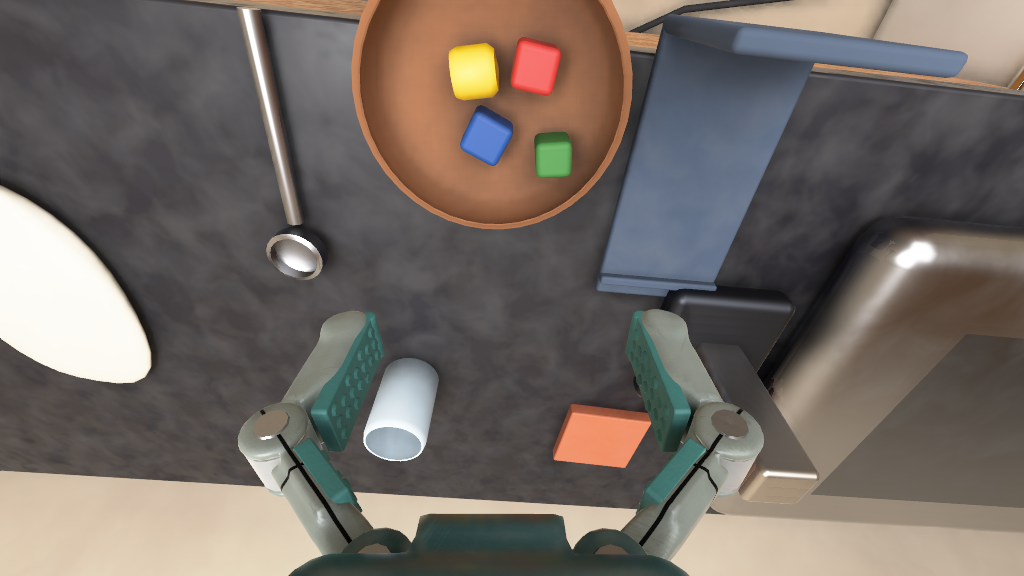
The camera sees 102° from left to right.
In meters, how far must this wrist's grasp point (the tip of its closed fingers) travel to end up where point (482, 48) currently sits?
0.252

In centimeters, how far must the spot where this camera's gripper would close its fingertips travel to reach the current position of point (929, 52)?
26.1

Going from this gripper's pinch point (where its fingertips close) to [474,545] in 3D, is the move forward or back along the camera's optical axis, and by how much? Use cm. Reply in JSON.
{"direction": "back", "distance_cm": 6.2}

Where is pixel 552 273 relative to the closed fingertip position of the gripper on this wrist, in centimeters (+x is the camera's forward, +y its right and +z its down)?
(32.1, 4.5, -2.7)

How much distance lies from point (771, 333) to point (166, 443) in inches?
32.71

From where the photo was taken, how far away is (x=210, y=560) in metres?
0.808

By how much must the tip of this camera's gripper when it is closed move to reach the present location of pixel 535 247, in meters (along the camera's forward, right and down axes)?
(0.303, 0.026, -0.053)

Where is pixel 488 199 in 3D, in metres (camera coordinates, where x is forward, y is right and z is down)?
(0.385, -0.022, -0.081)

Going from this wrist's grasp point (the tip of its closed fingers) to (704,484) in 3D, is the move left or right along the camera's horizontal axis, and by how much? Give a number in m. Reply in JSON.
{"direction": "right", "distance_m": 0.037}

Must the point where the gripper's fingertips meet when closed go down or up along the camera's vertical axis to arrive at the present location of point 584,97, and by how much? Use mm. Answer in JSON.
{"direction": "up", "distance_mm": 165}

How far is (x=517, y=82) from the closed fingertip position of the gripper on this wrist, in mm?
243

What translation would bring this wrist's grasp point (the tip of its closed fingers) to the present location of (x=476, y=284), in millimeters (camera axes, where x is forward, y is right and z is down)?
(330, -36, -16)

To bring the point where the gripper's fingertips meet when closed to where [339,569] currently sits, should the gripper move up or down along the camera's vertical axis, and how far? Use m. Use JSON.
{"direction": "down", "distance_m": 0.024}

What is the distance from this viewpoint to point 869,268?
38.2 cm

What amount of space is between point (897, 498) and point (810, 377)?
0.304 m

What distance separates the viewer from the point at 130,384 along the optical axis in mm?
549

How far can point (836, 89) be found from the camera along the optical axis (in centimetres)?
33.5

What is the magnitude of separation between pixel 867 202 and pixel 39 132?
74.3 cm

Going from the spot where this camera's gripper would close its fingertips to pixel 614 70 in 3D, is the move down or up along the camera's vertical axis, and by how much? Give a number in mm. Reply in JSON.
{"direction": "up", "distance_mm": 176}

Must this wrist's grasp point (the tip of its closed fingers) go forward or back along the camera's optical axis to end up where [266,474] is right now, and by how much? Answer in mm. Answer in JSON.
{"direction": "back", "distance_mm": 36}
